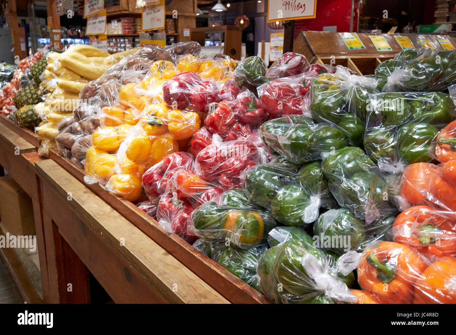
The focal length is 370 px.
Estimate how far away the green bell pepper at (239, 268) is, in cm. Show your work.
Edges: (218, 256), (260, 256)
True size ≈ 11.3 cm
Size in the image = 260 - 218 = 42 px
Depth = focal length · true size / size in the image = 370 · 11.3 / 42 = 99.5 cm
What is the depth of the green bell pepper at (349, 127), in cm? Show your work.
Edges: (342, 114), (360, 145)
True size ≈ 10.1 cm
Size in the image = √((360 - 342)² + (145 - 114)²) = 36 px
Depth = focal length · true size / size in the image = 370 · 10.1 / 36 = 103.8 cm
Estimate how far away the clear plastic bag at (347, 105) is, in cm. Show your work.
Edges: (368, 76), (347, 145)
True size ≈ 20.5 cm
Size in the image = √((368 - 347)² + (145 - 76)²) = 72 px
Depth = focal length · true size / size in the image = 370 · 20.5 / 72 = 105.3 cm
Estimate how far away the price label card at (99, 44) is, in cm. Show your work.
Edges: (89, 43), (107, 43)
True size ≈ 18.6 cm
Size in the image = 107 - 89 = 18 px
Depth = focal length · true size / size in the image = 370 · 18.6 / 18 = 382.3 cm
